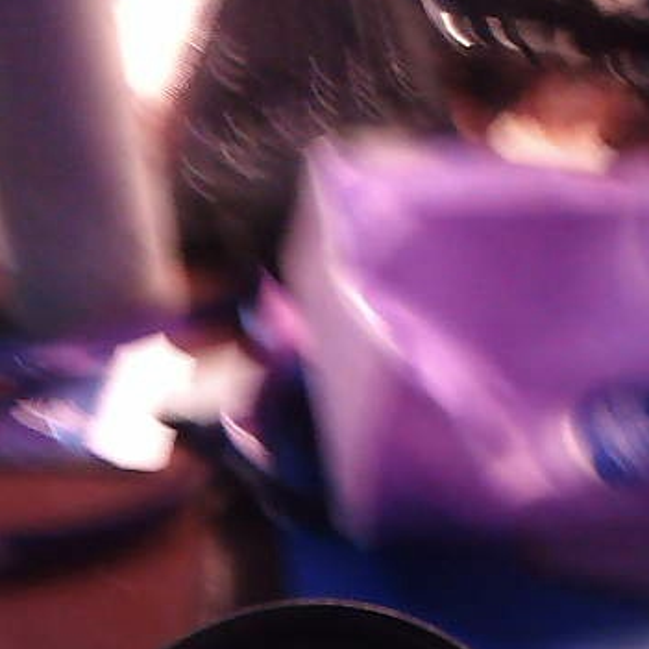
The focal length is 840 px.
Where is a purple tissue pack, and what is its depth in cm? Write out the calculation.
Position in the image: (568, 372)
Edge pixels: (572, 572), (584, 175)
Size in pixels = √((584 − 572)² + (572 − 175)²) = 397 px
Real size ≈ 10.5 cm
Depth = focal length × real size / size in pixels = 840 × 10.5 / 397 = 22.2 cm
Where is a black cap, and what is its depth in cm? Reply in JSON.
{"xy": [318, 646], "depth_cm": 10.9}
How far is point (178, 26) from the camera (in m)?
0.598
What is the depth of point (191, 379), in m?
0.296
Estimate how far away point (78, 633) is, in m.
0.225
